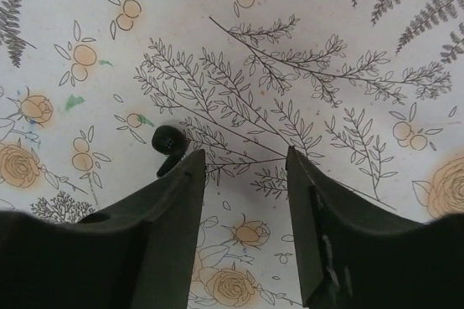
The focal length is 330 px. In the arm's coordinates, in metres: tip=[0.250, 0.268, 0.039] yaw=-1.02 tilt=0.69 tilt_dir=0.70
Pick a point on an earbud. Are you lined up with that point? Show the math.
Earbud: pixel (169, 142)
Spot straight below the gripper: (252, 141)
Error right in the image ≈ -0.043 m
Error up in the image ≈ -0.001 m
Image right, in the arm's axes = (cos(yaw), sin(yaw)) = (cos(-1.02), sin(-1.02)) = (0.523, -0.852)
Image up, in the arm's axes = (-sin(yaw), cos(yaw)) = (0.852, 0.523)
Move = error right × image right + error up × image up = -0.043 × (0.523, -0.852) + (-0.001) × (0.852, 0.523) = (-0.023, 0.036) m
New position = tip + move = (0.250, 0.268) + (-0.023, 0.036) = (0.227, 0.304) m
Distance to move = √((-0.023)² + 0.036²) = 0.043 m
Lined up (within 0.02 m)? 0.043 ≥ 0.02, so no
